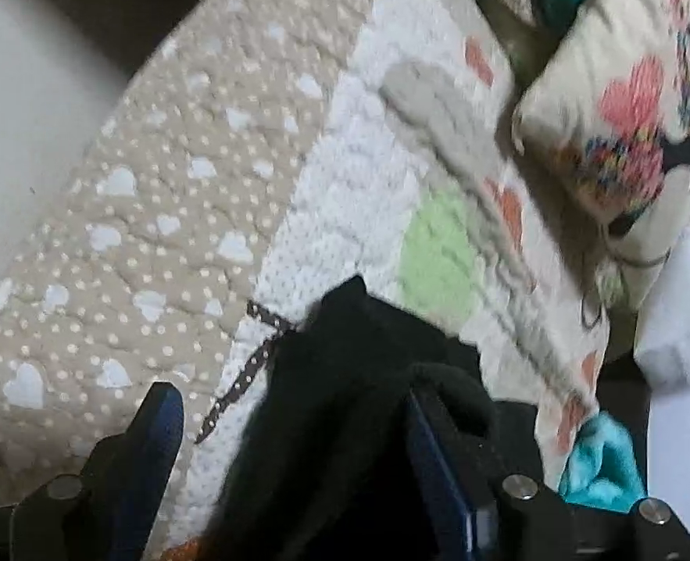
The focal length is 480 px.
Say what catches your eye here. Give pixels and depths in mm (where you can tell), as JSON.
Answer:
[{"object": "pants", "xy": [336, 521]}, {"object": "printed pillow", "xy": [641, 115], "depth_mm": 339}, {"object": "quilt", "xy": [171, 225], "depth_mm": 180}]

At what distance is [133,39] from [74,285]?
46.5 cm

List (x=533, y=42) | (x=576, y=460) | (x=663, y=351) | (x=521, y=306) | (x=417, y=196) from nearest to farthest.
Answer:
(x=417, y=196) < (x=521, y=306) < (x=533, y=42) < (x=576, y=460) < (x=663, y=351)

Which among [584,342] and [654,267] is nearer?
[654,267]

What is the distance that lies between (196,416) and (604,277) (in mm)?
700

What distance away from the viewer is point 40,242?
17.0cm

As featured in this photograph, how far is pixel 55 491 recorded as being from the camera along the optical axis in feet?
0.213

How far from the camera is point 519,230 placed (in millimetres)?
393

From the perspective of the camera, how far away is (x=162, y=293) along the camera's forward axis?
174mm

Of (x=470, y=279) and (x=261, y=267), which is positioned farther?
(x=470, y=279)

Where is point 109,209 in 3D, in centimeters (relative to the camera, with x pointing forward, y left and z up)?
(17.7, 9.5, 2.9)

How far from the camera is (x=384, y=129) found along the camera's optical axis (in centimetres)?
25.1

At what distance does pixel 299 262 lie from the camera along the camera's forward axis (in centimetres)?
20.6

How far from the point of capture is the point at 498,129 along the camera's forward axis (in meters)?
0.358

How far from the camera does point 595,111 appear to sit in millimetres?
330

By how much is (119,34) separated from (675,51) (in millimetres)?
602

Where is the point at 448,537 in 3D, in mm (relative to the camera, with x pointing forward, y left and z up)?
(78, -20, -47)

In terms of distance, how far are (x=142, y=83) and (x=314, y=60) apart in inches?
3.53
